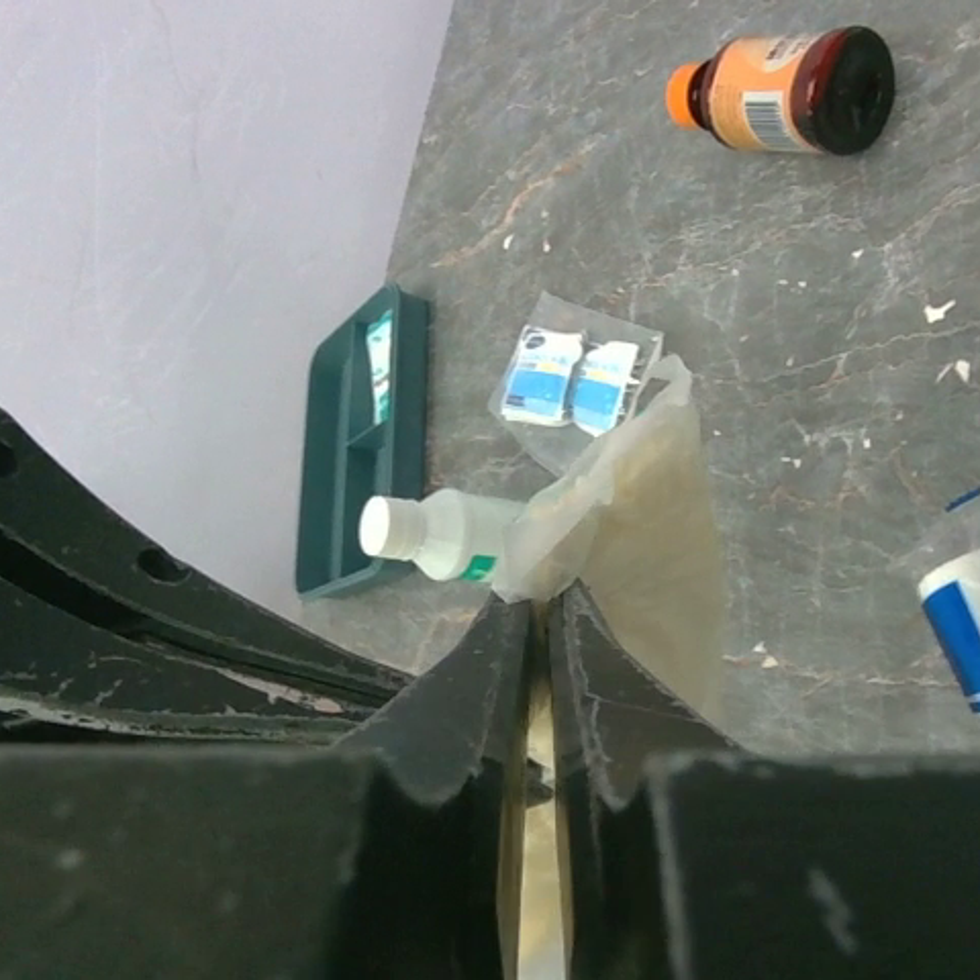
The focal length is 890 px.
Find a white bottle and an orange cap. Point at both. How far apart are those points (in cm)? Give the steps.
White bottle: pixel (442, 531), depth ≈ 42.2 cm
Orange cap: pixel (682, 76), depth ≈ 39.1 cm
Gap across the image ≈ 23.2 cm
Depth gap = 42.2 - 39.1 = 3.1 cm
Total distance = √(gap across the image² + depth gap²) = √(23.2² + 3.1²) = 23.4 cm
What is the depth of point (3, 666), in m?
0.130
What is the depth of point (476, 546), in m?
0.428
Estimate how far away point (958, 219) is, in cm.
31.0
